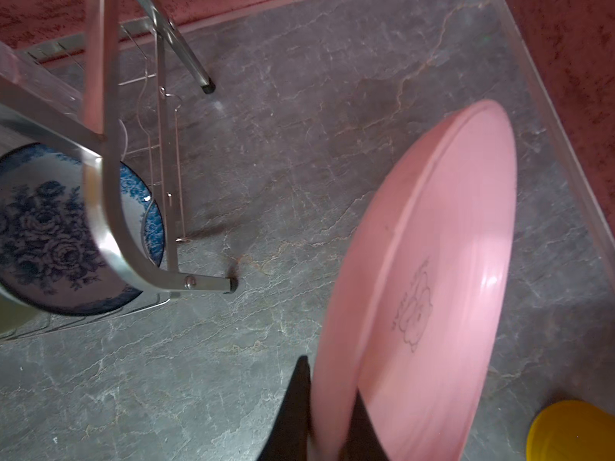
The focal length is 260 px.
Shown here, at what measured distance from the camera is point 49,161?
192 millimetres

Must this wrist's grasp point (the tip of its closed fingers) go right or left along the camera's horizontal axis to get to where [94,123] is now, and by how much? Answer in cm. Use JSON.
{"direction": "left", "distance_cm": 12.1}

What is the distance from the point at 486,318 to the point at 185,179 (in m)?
0.316

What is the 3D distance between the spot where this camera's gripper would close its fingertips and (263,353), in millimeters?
189

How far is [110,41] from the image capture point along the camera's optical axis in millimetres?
164

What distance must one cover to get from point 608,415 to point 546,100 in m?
0.333

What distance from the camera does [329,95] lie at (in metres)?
0.306

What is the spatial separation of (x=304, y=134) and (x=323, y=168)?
1.80 inches

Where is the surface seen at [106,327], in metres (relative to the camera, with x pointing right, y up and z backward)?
(-0.215, -0.098, -0.290)

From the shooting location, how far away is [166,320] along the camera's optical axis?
0.284m

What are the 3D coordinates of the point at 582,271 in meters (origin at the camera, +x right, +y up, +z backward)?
(0.270, -0.038, -0.243)

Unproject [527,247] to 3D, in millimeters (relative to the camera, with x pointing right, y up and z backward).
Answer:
(223, -16, -253)

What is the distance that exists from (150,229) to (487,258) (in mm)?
276

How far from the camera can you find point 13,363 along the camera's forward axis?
0.295 metres

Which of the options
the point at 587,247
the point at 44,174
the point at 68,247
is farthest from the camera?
the point at 587,247

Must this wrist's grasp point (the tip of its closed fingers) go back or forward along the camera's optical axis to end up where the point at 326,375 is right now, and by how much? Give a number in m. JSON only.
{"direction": "back", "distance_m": 0.030}

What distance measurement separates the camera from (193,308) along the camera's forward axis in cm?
28.2

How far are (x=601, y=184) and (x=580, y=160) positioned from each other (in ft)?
0.116

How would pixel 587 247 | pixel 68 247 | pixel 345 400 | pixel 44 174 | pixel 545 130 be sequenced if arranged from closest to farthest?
pixel 345 400 < pixel 44 174 < pixel 68 247 < pixel 587 247 < pixel 545 130

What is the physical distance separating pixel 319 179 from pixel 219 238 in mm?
127

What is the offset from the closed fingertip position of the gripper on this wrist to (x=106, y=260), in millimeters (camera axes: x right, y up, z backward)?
(-112, 33, -51)

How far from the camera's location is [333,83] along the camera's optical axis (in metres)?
0.307

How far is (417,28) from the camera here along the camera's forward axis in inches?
12.08

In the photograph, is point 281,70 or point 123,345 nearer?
point 123,345

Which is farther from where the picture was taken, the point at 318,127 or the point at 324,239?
the point at 318,127

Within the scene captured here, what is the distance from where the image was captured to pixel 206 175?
0.307 metres
